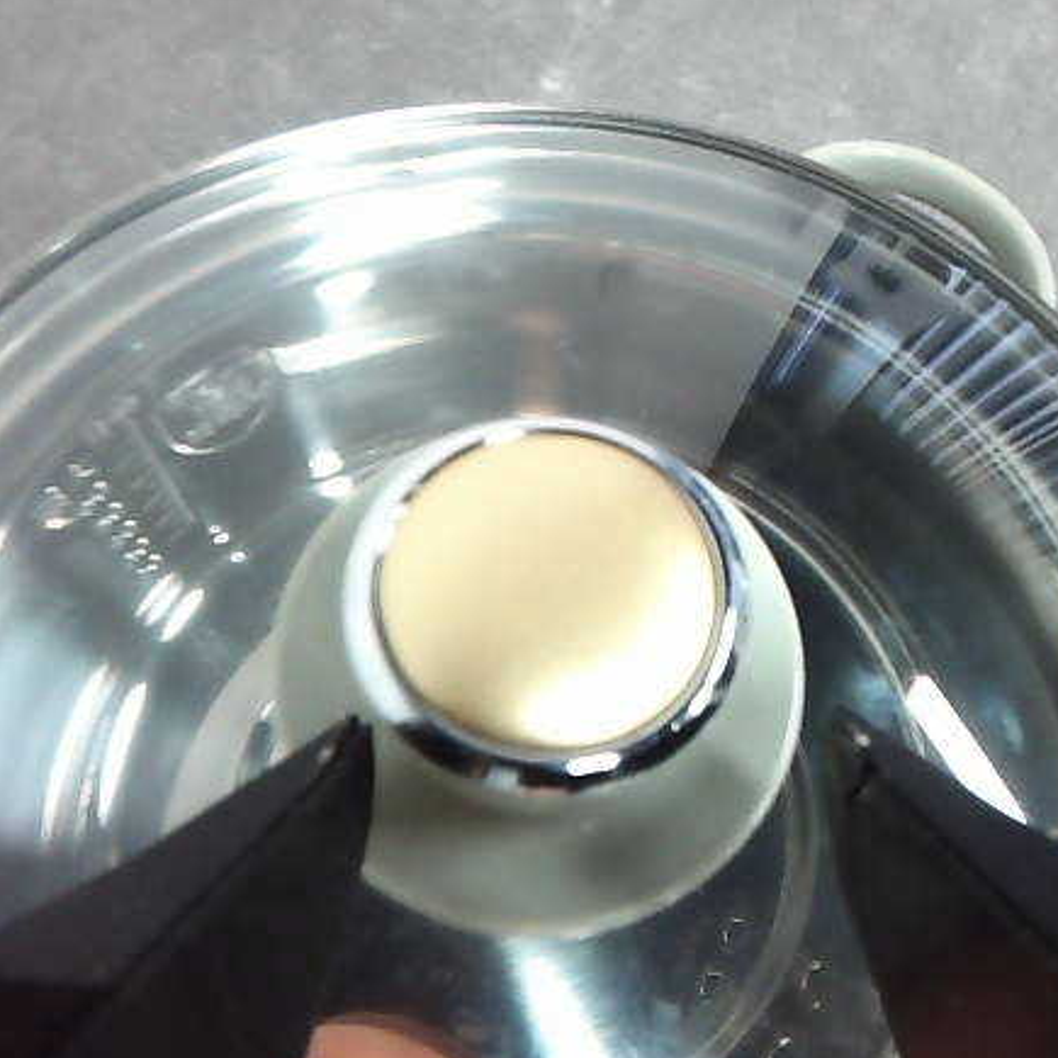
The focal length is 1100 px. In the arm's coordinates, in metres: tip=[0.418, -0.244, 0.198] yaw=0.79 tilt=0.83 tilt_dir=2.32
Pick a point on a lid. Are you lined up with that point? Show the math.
Lid: at (969, 502)
Spot straight below the gripper: (596, 749)
Gap right in the picture ~ 0.077 m
Gap up in the picture ~ 0.069 m
Picture right, in the arm's axes = (cos(yaw), sin(yaw)) = (cos(0.79), sin(0.79)) = (0.704, 0.710)
Picture up, in the arm's axes = (-sin(yaw), cos(yaw)) = (-0.710, 0.704)
Move = gap right * picture right + gap up * picture up = 0.077 * (0.704, 0.710) + 0.069 * (-0.710, 0.704) = (0.005, 0.103) m
Goal = tip + move = (0.418, -0.244) + (0.005, 0.103) = (0.423, -0.141) m
Distance to move = sqrt(0.005**2 + 0.103**2) = 0.103 m
Lined up (within 0.02 m)? 0.103 >= 0.02, so no
